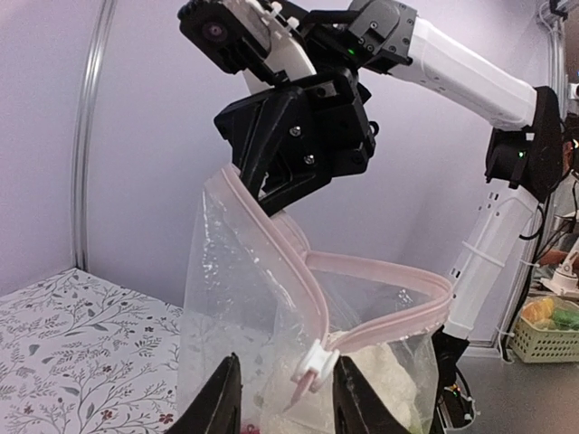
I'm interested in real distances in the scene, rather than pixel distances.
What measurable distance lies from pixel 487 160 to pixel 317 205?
0.310 meters

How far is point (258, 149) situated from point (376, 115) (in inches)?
16.89

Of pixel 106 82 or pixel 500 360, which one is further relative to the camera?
pixel 106 82

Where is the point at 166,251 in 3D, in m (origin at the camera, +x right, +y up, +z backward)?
(-0.262, -0.084, -0.632)

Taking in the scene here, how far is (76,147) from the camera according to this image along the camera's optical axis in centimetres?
61.8

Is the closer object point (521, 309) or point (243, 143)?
point (243, 143)

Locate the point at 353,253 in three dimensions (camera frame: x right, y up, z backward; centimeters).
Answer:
(12.5, -7.6, -56.8)

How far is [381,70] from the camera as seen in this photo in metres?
0.269

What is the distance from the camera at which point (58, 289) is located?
0.516 meters

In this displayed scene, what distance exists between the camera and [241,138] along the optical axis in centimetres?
17.7

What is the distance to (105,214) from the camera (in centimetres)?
65.2

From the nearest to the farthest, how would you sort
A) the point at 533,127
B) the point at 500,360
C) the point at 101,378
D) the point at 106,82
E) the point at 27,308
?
1. the point at 533,127
2. the point at 101,378
3. the point at 27,308
4. the point at 500,360
5. the point at 106,82

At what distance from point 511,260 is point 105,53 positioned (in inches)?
40.58

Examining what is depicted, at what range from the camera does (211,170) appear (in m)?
0.590

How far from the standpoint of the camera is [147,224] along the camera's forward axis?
0.632m

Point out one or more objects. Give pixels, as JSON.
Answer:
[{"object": "zipper", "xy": [380, 268]}]

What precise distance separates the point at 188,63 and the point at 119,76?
18.9cm

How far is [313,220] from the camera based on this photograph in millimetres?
570
